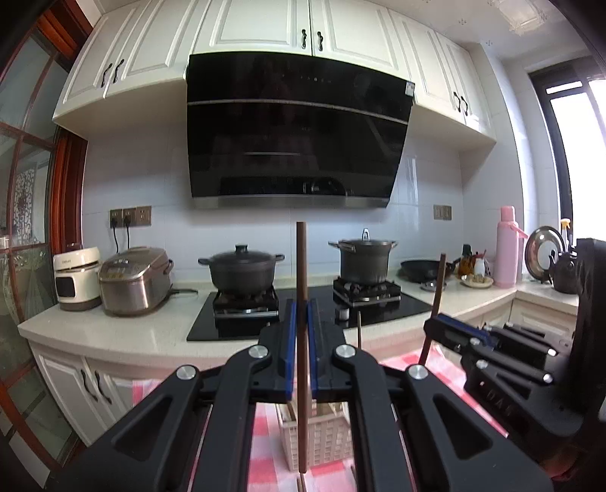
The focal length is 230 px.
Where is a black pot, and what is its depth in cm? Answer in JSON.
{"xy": [241, 272], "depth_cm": 69.9}
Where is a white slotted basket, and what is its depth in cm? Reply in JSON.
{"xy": [329, 433], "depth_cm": 25.0}
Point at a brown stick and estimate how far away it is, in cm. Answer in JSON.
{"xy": [434, 311], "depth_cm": 16.7}
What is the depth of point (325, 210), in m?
1.131
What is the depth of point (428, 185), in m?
1.262
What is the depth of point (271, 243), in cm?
108.8
